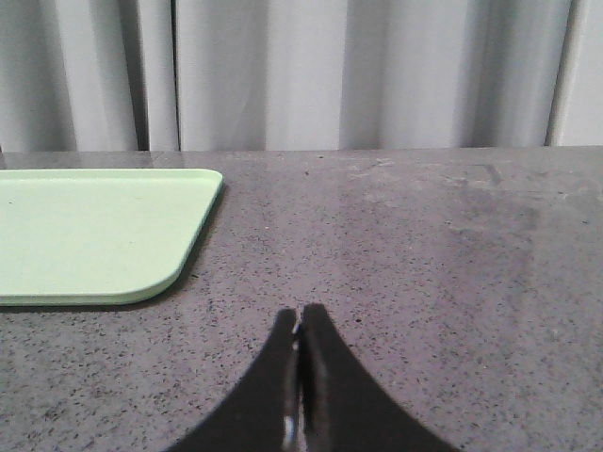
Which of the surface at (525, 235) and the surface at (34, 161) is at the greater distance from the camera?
The surface at (34, 161).
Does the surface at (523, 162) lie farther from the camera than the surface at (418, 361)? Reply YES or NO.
YES.
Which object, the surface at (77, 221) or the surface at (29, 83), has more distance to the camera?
The surface at (29, 83).
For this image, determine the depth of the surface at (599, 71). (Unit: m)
0.618 m.
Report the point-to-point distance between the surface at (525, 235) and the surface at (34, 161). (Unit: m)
0.590 m.
